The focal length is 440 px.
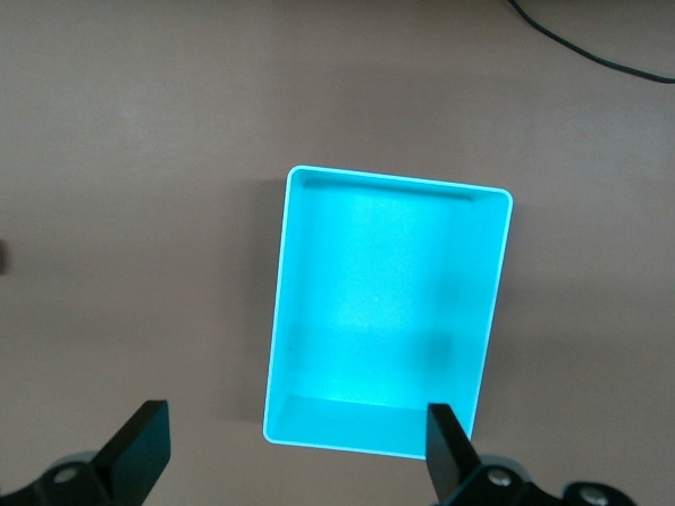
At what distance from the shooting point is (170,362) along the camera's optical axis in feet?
1.980

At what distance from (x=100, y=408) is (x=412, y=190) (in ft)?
1.735

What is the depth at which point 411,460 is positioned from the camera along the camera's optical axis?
62.3 centimetres

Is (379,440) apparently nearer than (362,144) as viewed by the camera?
Yes

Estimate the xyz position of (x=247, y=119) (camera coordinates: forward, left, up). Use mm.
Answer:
(560, 115, 171)

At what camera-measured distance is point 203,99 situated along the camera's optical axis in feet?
1.825

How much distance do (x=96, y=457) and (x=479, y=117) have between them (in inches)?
21.97

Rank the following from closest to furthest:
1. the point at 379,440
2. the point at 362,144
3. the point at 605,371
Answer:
the point at 379,440 < the point at 362,144 < the point at 605,371

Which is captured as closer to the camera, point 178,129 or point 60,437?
point 178,129

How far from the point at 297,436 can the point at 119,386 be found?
10.84 inches

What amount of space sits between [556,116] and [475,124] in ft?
0.339

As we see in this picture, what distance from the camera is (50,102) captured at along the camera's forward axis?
1.825 ft

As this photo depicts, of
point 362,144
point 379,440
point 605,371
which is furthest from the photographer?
point 605,371

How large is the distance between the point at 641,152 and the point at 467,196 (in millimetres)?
235

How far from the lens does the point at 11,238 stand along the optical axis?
1.903ft

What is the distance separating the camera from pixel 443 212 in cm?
57.5

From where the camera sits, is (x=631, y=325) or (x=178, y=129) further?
(x=631, y=325)

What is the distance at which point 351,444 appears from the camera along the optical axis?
514 millimetres

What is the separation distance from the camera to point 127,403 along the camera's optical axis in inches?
24.08

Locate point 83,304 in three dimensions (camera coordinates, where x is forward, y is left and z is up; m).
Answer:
(0.592, 0.348, -0.071)

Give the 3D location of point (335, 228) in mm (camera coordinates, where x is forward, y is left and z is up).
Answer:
(577, 3, 32)

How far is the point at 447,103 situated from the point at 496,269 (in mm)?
223

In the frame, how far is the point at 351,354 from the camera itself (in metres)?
0.599
